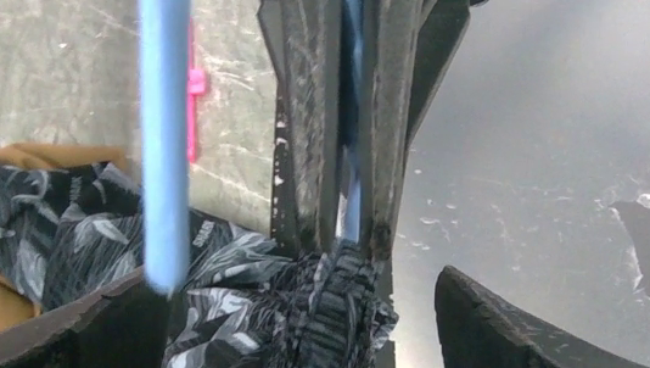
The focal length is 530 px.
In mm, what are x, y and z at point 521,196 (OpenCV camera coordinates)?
(204, 14, 544)

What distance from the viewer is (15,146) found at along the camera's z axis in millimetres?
445

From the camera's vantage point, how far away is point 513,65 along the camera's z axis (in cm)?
59.9

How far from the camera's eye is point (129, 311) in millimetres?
113

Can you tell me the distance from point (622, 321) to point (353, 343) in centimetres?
50.5

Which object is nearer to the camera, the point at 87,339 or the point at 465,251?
the point at 87,339

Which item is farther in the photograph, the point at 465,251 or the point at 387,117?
the point at 465,251

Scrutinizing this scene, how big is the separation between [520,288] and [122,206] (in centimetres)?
37.7

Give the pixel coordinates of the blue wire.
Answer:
[167, 98]

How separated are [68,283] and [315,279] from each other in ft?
1.11

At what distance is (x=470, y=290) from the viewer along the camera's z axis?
117mm

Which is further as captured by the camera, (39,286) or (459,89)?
(459,89)

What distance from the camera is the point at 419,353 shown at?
0.47 m

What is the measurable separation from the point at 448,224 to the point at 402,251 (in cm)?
5.7

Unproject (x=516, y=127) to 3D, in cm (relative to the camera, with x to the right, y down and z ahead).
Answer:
(20.8, -6.1, 57.1)

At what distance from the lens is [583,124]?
588 millimetres

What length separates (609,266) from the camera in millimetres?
534

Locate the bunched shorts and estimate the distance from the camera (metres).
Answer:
(328, 366), 0.114 metres

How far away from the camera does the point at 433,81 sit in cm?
11.9
